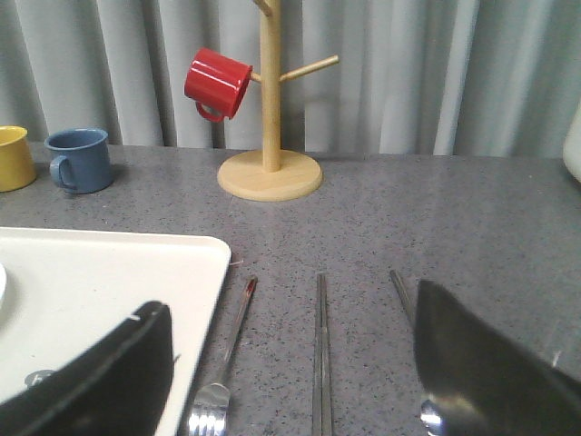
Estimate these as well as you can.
Depth reading at the spot at (468, 167)?
=> 26.2 inches
Let me know the depth of the spot at (40, 345).
=> 14.4 inches
Estimate depth: the spot at (210, 193).
=> 23.3 inches
What's the as-the-crow-flies distance from the spot at (207, 109) to the spot at (210, 193)?
=> 4.7 inches
Is it more than 10 inches from the camera to the spot at (207, 109)? (Y/N)
=> Y
Is the spot at (336, 202) further away from the camera than the spot at (219, 295)? (Y/N)
=> Y
